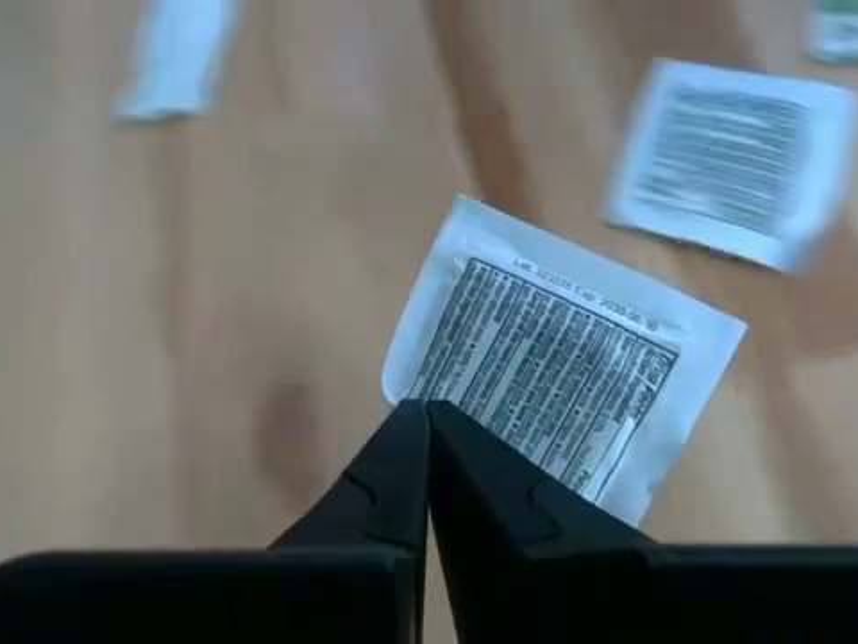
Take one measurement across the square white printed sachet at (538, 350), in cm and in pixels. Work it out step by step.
True size ≈ 5.6 cm
Endpoints: (413, 287), (692, 427)
Size in pixels = √((692 - 413)² + (427 - 287)²) = 312 px
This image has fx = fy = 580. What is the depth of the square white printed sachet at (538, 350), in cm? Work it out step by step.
Distance from the camera = focal length · true size / size in pixels = 580 · 5.6 / 312 = 10.4 cm
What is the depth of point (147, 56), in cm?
21.3
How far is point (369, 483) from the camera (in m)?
0.071
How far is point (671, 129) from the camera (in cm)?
16.2
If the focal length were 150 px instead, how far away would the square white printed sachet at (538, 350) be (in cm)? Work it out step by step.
Distance from the camera = focal length · true size / size in pixels = 150 · 5.6 / 312 = 2.7 cm
